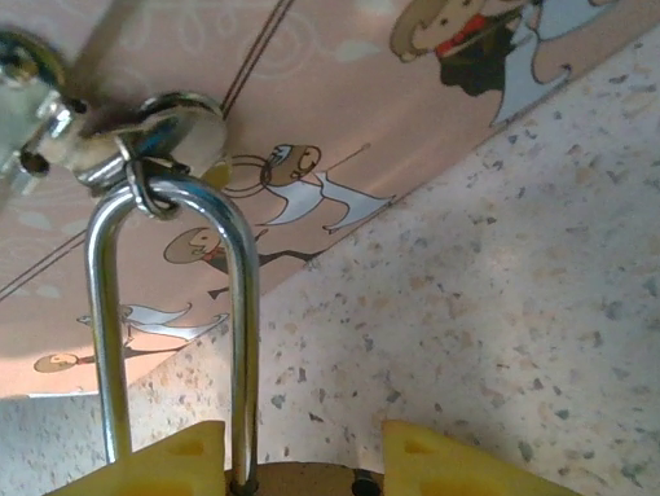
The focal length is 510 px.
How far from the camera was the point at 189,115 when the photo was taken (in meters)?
0.061

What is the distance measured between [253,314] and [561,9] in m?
0.062

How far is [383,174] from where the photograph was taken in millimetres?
90

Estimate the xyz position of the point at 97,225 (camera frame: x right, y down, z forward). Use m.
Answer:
(-0.030, -0.003, 0.063)

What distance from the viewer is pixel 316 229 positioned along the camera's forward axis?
103 millimetres

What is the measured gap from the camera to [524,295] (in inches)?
3.51

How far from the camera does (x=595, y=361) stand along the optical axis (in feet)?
0.265

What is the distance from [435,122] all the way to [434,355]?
43 millimetres

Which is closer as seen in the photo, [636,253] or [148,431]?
[636,253]

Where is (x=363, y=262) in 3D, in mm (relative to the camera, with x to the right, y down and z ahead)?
(7, 3, 111)

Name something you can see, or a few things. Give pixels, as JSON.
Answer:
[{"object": "pink tin", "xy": [311, 39]}]

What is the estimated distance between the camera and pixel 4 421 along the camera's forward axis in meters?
0.220

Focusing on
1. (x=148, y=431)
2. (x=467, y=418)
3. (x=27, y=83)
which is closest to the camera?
(x=27, y=83)

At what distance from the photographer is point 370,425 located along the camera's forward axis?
10.3 cm

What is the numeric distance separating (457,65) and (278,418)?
86mm

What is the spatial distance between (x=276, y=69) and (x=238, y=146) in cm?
1.4

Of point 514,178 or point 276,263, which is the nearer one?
point 514,178

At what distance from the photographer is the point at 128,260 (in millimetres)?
91
